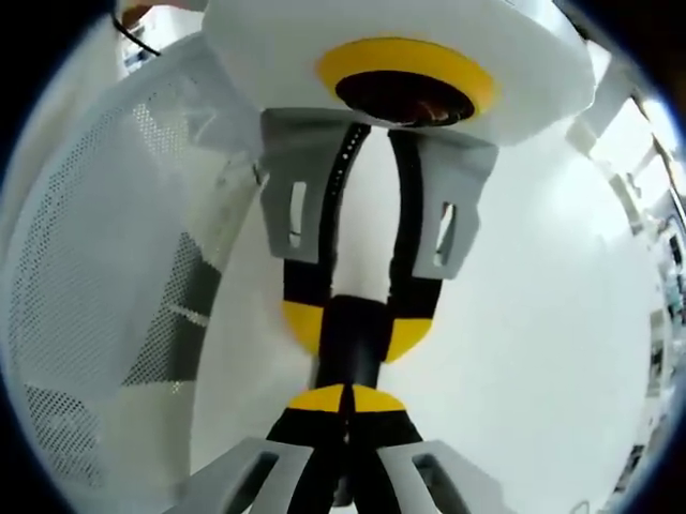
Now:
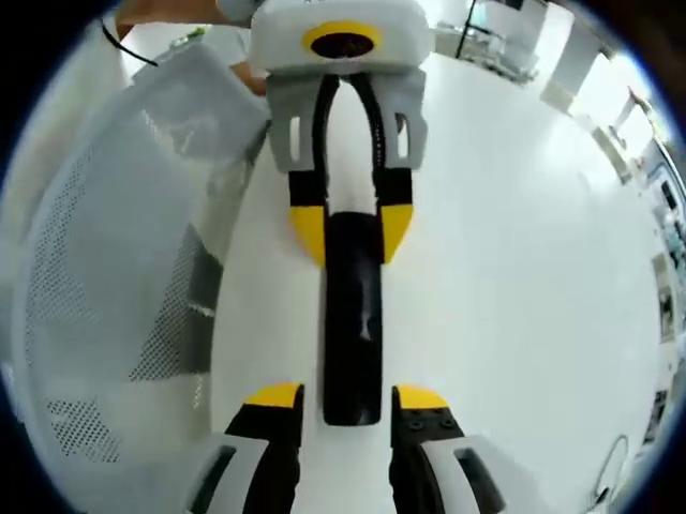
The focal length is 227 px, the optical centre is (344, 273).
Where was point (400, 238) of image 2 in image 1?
[410, 346]
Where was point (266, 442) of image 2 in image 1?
on the gripper
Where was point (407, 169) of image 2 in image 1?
[439, 280]
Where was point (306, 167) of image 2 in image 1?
[307, 258]
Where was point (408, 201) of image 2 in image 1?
[429, 316]
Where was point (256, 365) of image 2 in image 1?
[237, 436]
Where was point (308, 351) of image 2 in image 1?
hidden
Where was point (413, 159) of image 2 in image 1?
[450, 267]
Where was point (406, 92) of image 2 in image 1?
[466, 172]
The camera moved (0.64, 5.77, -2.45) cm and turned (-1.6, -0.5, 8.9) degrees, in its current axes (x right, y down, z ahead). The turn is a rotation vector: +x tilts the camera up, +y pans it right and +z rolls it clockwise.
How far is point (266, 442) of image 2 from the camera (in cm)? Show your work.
In image 1: it moves with the camera, so can't triangulate
Estimated depth ≈ 5.3 cm
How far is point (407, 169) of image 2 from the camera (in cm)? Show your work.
In image 1: (439, 280)
Lens distortion: too large to triangulate
Estimated depth ≈ 12.3 cm
